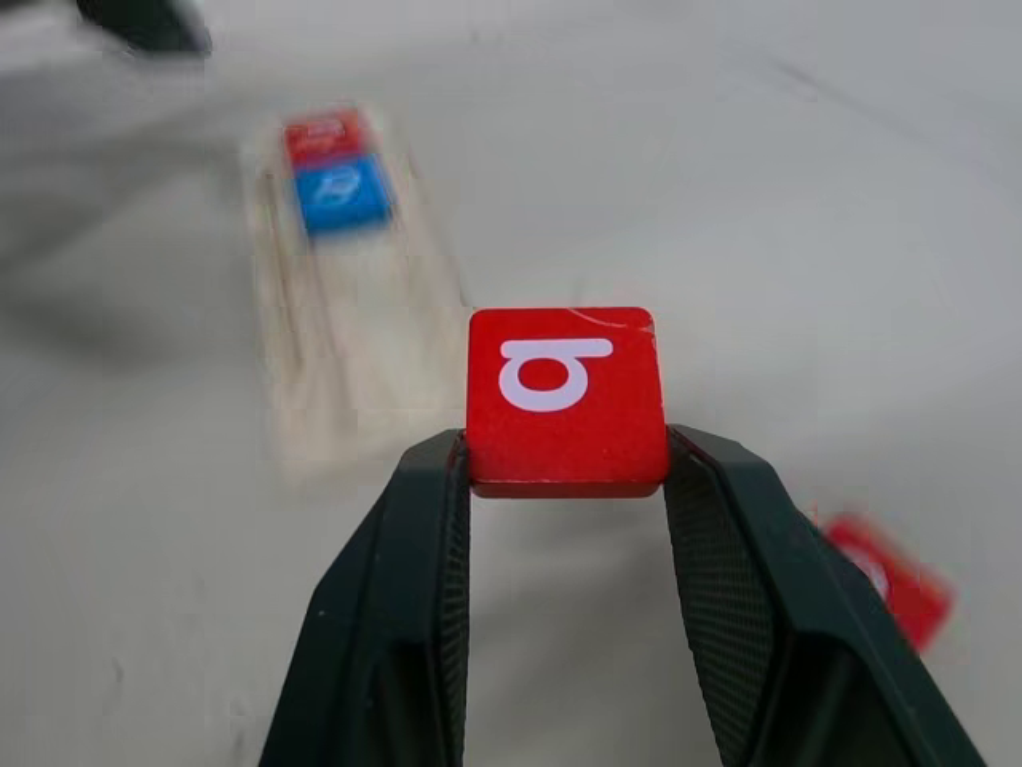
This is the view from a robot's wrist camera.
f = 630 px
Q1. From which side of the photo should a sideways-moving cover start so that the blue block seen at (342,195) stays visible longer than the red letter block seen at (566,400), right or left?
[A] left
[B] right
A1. B

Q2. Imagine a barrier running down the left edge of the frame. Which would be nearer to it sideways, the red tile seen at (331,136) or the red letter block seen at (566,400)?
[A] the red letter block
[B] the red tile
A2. B

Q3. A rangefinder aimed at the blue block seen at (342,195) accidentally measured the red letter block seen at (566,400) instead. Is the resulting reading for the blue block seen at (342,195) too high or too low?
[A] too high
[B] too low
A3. B

